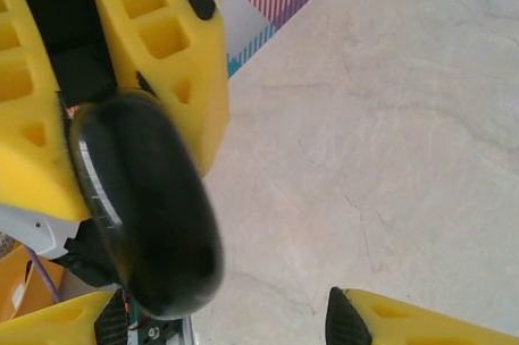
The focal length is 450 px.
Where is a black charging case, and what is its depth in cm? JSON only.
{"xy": [150, 201], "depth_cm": 7.7}
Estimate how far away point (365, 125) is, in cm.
46.8
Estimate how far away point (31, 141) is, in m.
0.091
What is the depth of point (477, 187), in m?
0.350
